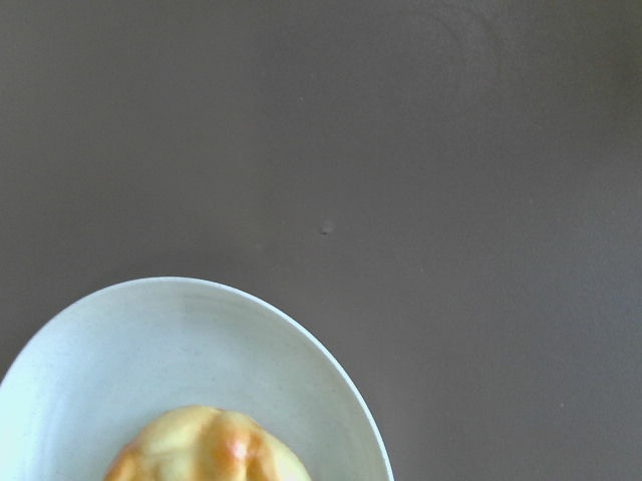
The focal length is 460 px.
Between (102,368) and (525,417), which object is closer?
(525,417)

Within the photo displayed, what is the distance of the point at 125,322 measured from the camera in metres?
0.233

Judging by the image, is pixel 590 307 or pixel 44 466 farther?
pixel 44 466

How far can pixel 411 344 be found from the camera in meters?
0.212

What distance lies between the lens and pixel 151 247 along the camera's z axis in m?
0.244

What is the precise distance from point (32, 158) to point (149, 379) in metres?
0.143

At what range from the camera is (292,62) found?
9.20 inches

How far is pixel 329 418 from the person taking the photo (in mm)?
213

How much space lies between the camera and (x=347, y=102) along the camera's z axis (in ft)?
0.744

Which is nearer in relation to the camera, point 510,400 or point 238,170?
point 510,400

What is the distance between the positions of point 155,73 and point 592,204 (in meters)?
0.225

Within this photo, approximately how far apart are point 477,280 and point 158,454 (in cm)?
16.6

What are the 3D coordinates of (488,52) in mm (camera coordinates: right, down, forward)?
(77, -86, 215)

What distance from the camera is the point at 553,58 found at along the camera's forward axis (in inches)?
8.22

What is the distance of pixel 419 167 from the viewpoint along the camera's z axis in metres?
0.217

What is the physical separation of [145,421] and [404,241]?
0.159 metres

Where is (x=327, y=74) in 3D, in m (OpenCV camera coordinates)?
(0.003, -0.081, 0.230)

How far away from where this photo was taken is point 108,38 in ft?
0.846

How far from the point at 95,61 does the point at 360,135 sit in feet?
0.515

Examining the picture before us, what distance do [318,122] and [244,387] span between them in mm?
134

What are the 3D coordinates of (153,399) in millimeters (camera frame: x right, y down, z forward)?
(-86, 82, 236)
